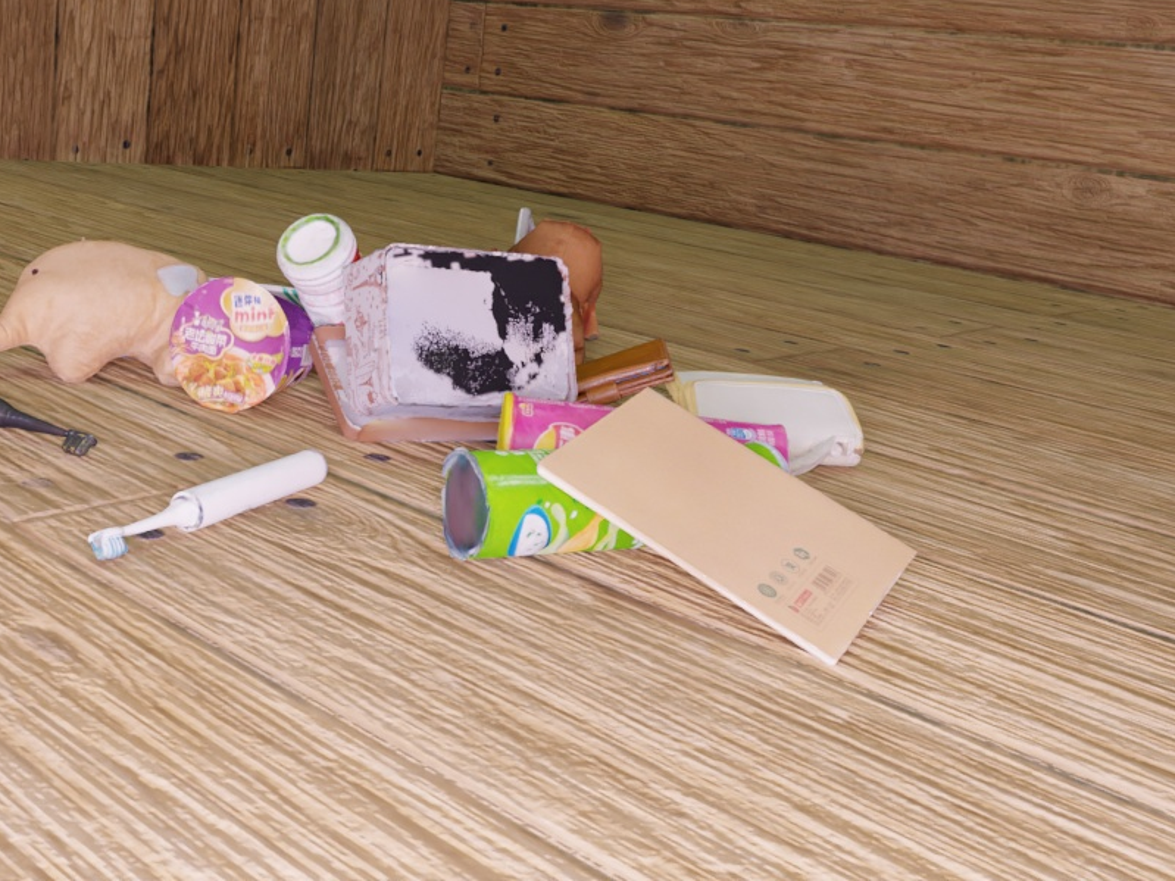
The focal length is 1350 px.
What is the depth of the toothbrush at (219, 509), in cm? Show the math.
Edge pixels: (89, 545), (326, 462)
True size across the view: about 16.0 cm
Size in the image = sqrt((326 - 89)^2 + (545 - 462)^2) = 251 px
Distance = focal length * true size / size in the image = 1350 * 16.0 / 251 = 86.1 cm
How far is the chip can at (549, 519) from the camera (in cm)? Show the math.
Edge pixels: (443, 538), (638, 541)
True size across the view: about 12.8 cm
Size in the image = sqrt((638 - 443)^2 + (541 - 538)^2) = 195 px
Distance = focal length * true size / size in the image = 1350 * 12.8 / 195 = 88.6 cm
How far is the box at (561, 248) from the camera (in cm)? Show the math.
Edge pixels: (520, 232), (597, 299)
True size across the view: about 11.6 cm
Size in the image = sqrt((597 - 520)^2 + (299 - 232)^2) = 102 px
Distance = focal length * true size / size in the image = 1350 * 11.6 / 102 = 153.5 cm
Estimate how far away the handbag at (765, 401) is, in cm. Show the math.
Edge pixels: (698, 371), (854, 465)
True size across the view: about 15.8 cm
Size in the image = sqrt((854 - 698)^2 + (465 - 371)^2) = 182 px
Distance = focal length * true size / size in the image = 1350 * 15.8 / 182 = 117.2 cm
